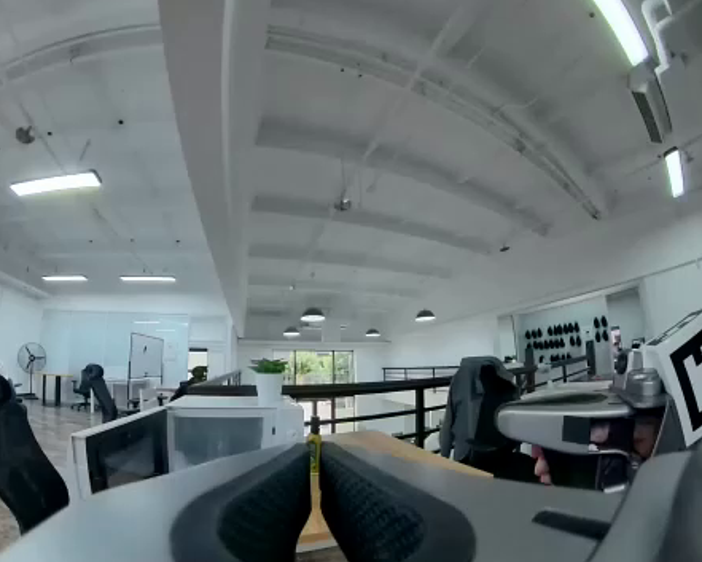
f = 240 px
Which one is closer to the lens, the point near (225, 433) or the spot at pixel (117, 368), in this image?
the point near (225, 433)
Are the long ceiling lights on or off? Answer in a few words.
They are on.
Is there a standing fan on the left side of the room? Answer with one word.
Yes
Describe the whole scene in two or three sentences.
This is a wide, distorted view of a bright, open office or workshop with a white beamed ceiling and long lights. Two dark, textured gripper fingers reach in from the bottom over a wooden surface, with dark railings behind them. Office chairs, desks and a standing fan are on the left, and a dark garment and rows of dark items on a wall are on the right.
